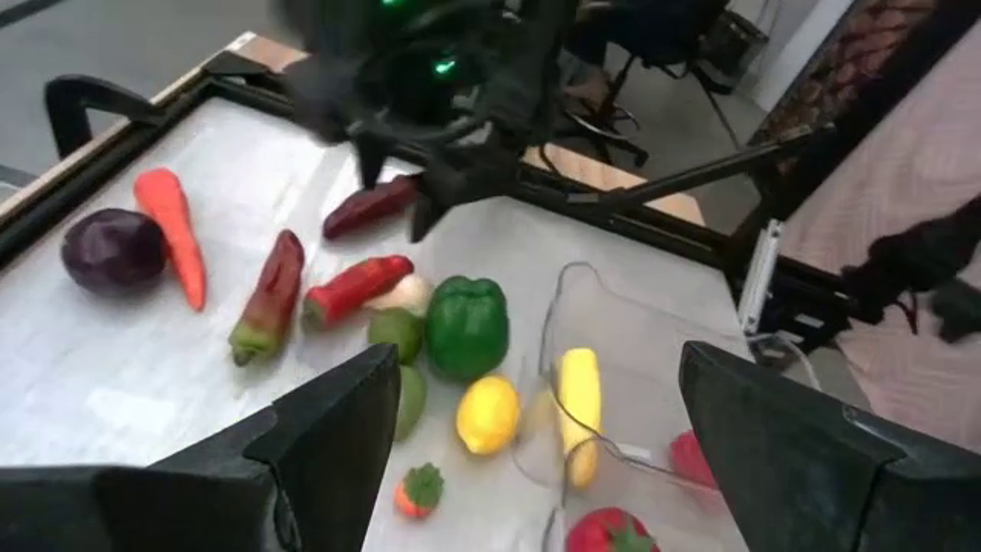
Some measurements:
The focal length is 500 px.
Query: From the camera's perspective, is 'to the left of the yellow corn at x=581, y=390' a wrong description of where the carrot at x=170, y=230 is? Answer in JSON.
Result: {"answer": "no"}
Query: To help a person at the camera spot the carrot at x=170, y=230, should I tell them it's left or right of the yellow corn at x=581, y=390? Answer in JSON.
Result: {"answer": "left"}
